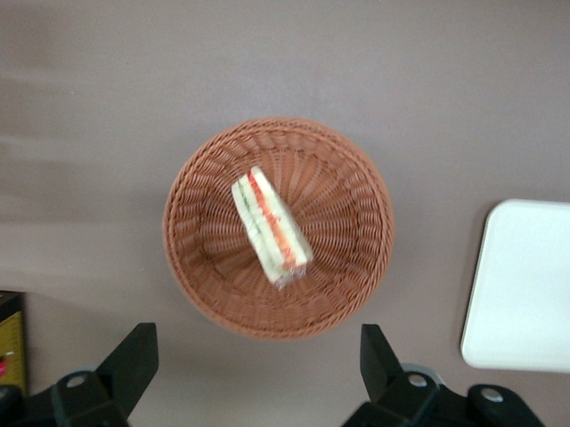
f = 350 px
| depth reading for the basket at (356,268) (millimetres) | 477 |
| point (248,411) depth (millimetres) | 557 |
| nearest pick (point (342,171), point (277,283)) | point (277,283) |
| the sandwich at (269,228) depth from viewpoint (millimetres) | 393 |
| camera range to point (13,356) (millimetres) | 495 |
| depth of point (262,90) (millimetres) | 455 |
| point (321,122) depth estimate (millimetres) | 465 |
